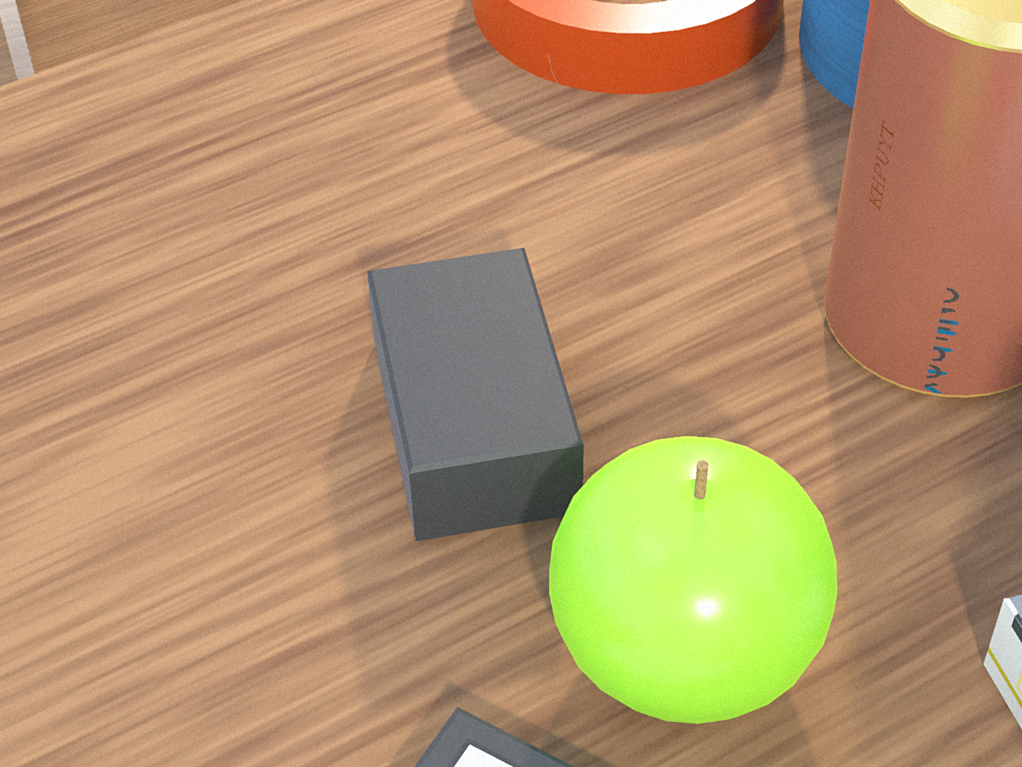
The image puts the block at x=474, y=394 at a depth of 45 centimeters.
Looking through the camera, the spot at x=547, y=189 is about 55 centimeters away.
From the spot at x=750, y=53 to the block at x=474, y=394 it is 20 centimeters.
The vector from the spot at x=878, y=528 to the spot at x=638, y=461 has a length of 9 centimeters.
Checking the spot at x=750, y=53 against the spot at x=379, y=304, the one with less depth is the spot at x=379, y=304.
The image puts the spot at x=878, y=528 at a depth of 45 centimeters.
